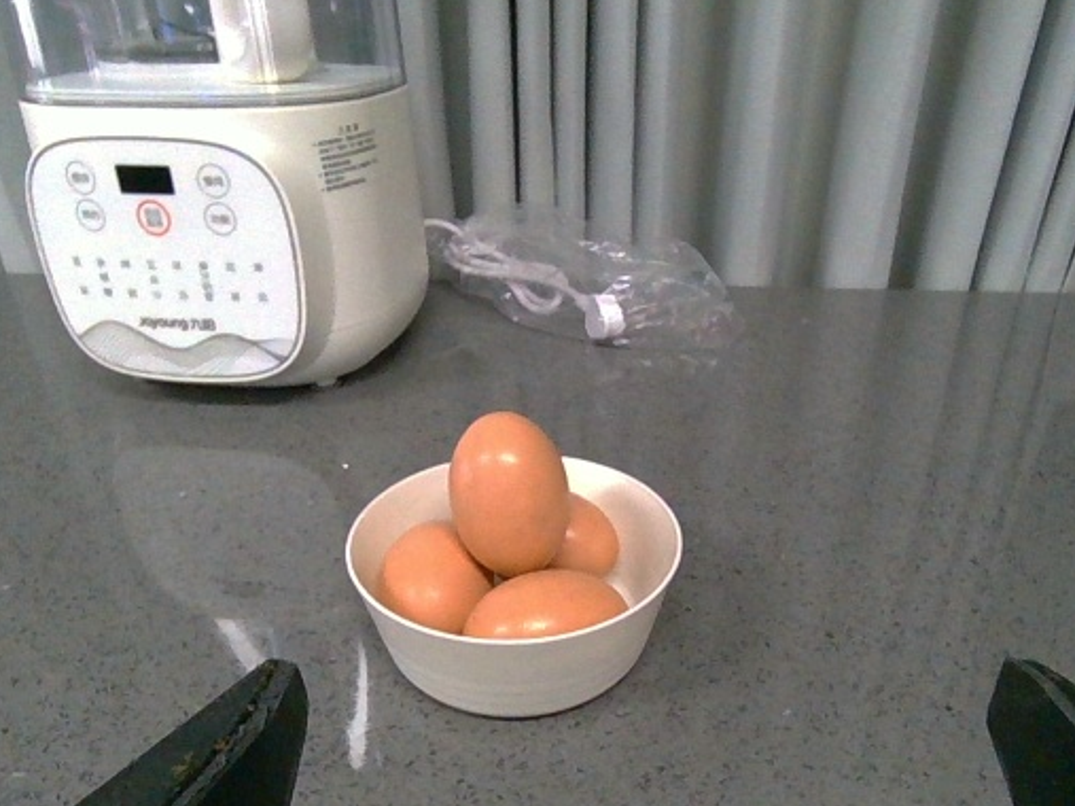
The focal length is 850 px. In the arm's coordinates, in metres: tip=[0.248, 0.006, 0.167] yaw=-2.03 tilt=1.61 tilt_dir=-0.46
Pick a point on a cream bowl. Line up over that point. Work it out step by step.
Cream bowl: pixel (520, 686)
Where the gripper would land: below the picture
Offset right in the picture ≈ -0.024 m
Offset up in the picture ≈ 0.133 m
Picture right, in the arm's axes = (cos(yaw), sin(yaw)) = (cos(-2.03), sin(-2.03)) = (-0.443, -0.896)
Picture up, in the arm's axes = (-sin(yaw), cos(yaw)) = (0.896, -0.443)
Move = offset right * picture right + offset up * picture up = -0.024 * (-0.443, -0.896) + 0.133 * (0.896, -0.443) = (0.130, -0.037) m
New position = tip + move = (0.248, 0.006) + (0.130, -0.037) = (0.378, -0.031) m
Distance to move = sqrt(0.130^2 + (-0.037)^2) = 0.135 m
Lined up to begin with (within 0.02 m)? 0.135 >= 0.02, so no
